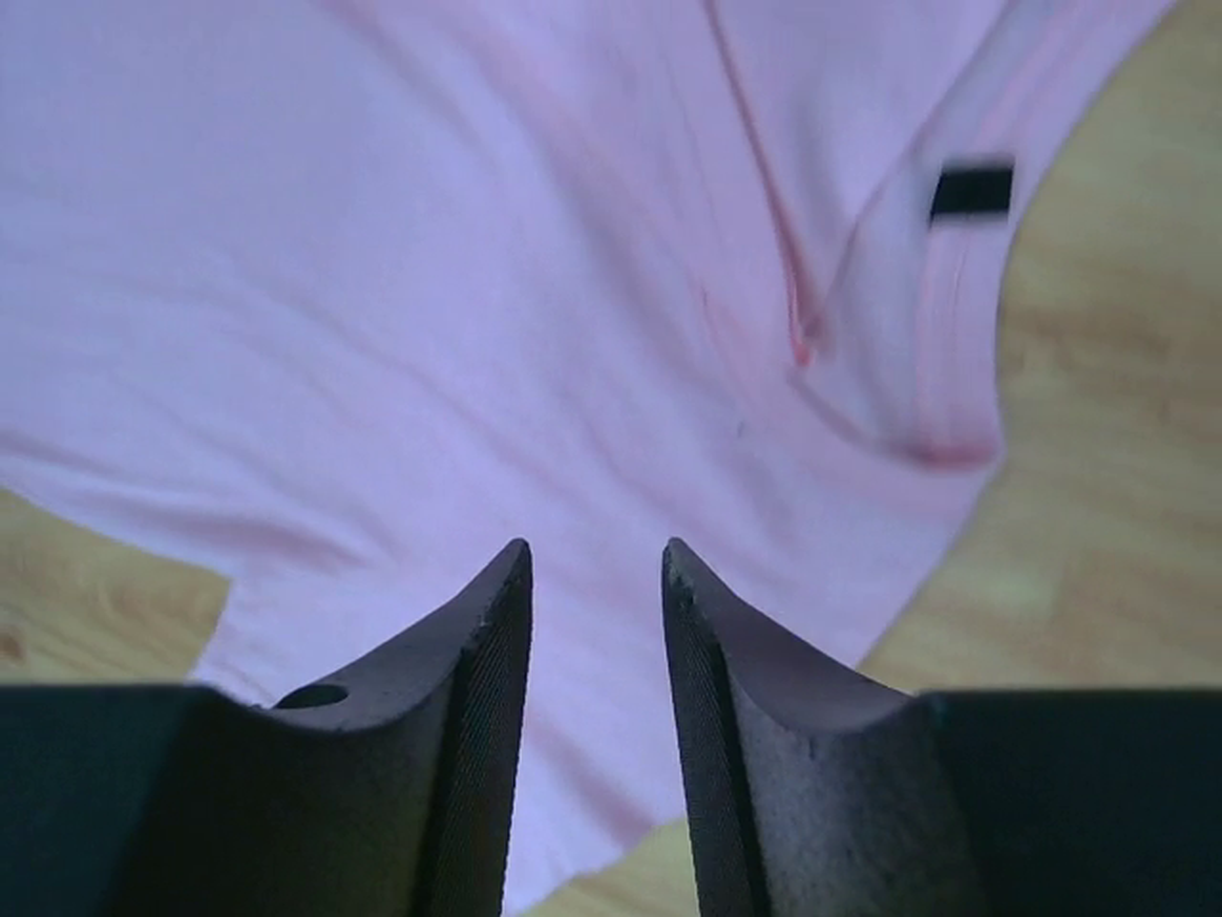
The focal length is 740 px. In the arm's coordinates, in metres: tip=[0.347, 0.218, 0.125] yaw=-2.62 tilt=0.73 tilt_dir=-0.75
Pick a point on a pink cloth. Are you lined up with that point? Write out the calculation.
Pink cloth: pixel (384, 291)
Where the gripper would land if lowered straight down: (679, 464)
Gap right in the image: about -0.108 m
Gap up in the image: about 0.059 m
Image right, in the arm's axes = (cos(yaw), sin(yaw)) = (cos(-2.62), sin(-2.62)) = (-0.867, -0.498)
Image up, in the arm's axes = (-sin(yaw), cos(yaw)) = (0.498, -0.867)
Move = gap right * image right + gap up * image up = -0.108 * (-0.867, -0.498) + 0.059 * (0.498, -0.867) = (0.123, 0.003) m
Goal = tip + move = (0.347, 0.218) + (0.123, 0.003) = (0.470, 0.221) m
Length of the move = sqrt(0.123^2 + 0.003^2) = 0.123 m
Lined up (within 0.02 m)? 0.123 >= 0.02, so no
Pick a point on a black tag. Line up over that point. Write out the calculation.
Black tag: pixel (969, 190)
Where the gripper would land if lowered straight down: (679, 464)
Gap right in the image: about 0.083 m
Gap up in the image: about 0.085 m
Image right, in the arm's axes = (cos(yaw), sin(yaw)) = (cos(-2.62), sin(-2.62)) = (-0.867, -0.498)
Image up, in the arm's axes = (-sin(yaw), cos(yaw)) = (0.498, -0.867)
Move = gap right * image right + gap up * image up = 0.083 * (-0.867, -0.498) + 0.085 * (0.498, -0.867) = (-0.030, -0.115) m
Goal = tip + move = (0.347, 0.218) + (-0.030, -0.115) = (0.317, 0.103) m
Length of the move = sqrt((-0.030)^2 + (-0.115)^2) = 0.119 m
Lined up already (within 0.02 m)? 0.119 >= 0.02, so no
